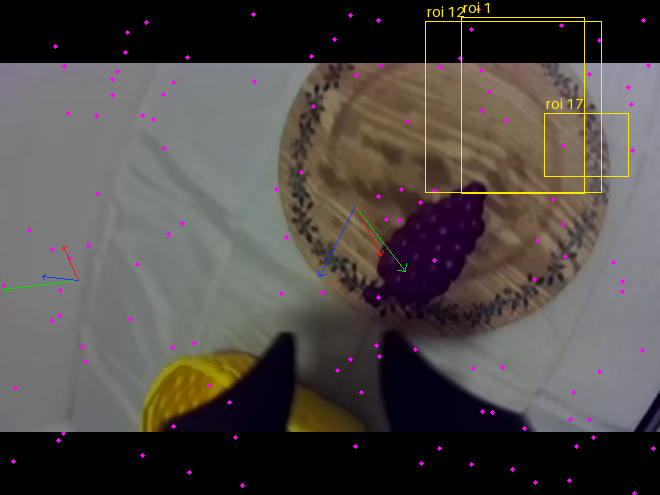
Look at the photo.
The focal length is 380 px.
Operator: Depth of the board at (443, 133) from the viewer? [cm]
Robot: 34.7cm
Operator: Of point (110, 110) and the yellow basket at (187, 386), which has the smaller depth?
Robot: the yellow basket at (187, 386)
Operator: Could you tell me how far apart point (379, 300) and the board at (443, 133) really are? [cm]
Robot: 17.8cm
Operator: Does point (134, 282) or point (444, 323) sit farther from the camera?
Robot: point (134, 282)
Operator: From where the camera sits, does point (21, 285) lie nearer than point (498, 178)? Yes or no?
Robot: no
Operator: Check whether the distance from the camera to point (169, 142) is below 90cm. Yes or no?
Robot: yes
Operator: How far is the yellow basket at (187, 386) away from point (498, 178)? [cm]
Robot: 38.2cm
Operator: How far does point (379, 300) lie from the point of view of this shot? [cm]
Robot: 37.6cm
